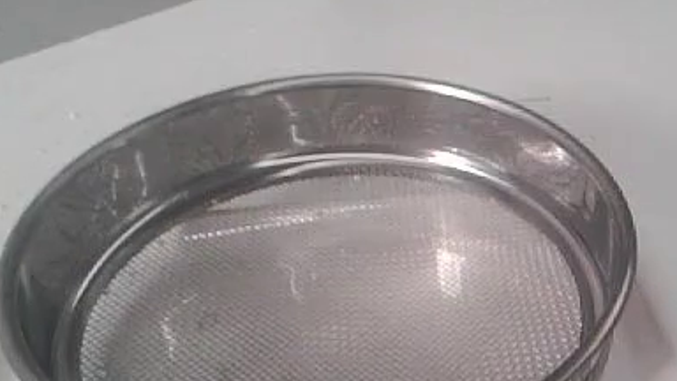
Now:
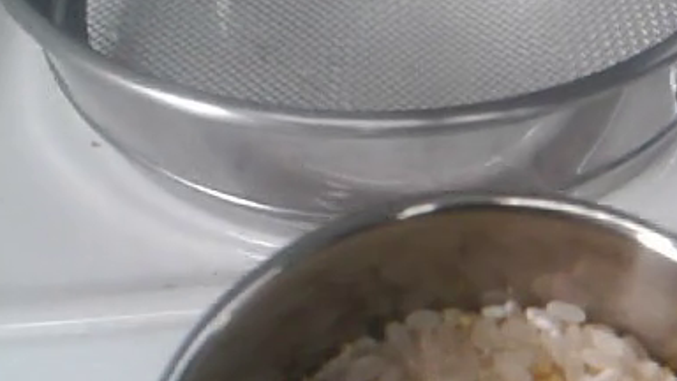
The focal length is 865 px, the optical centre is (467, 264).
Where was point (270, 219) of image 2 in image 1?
out of view
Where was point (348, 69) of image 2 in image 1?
out of view
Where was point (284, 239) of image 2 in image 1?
out of view
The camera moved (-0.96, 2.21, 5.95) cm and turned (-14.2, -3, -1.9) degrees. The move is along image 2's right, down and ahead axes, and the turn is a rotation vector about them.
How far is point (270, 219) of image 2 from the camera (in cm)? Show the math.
In image 1: out of view, so can't triangulate
Depth by eye ≈ 20.9 cm
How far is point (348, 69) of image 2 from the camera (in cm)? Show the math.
In image 1: out of view, so can't triangulate
Depth by eye ≈ 25.2 cm
